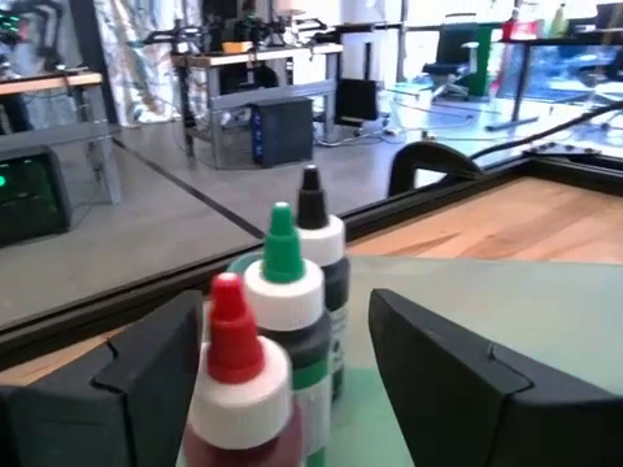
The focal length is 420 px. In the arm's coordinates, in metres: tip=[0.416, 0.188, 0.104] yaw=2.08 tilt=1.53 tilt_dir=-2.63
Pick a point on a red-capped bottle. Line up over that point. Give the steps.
Red-capped bottle: pixel (232, 378)
Going straight down, the gripper lands at: (288, 341)
Error right in the picture ≈ -0.015 m
Error up in the picture ≈ -0.016 m
Picture right, in the arm's axes = (cos(yaw), sin(yaw)) = (cos(2.08), sin(2.08)) = (-0.487, 0.873)
Picture up, in the arm's axes = (-sin(yaw), cos(yaw)) = (-0.873, -0.487)
Move = error right × picture right + error up × picture up = -0.015 × (-0.487, 0.873) + (-0.016) × (-0.873, -0.487) = (0.021, -0.005) m
Goal = tip + move = (0.416, 0.188) + (0.021, -0.005) = (0.437, 0.183) m
Distance to move = √(0.021² + (-0.005)²) = 0.022 m
Lined up to begin with (within 0.02 m)? 0.022 ≥ 0.02, so no
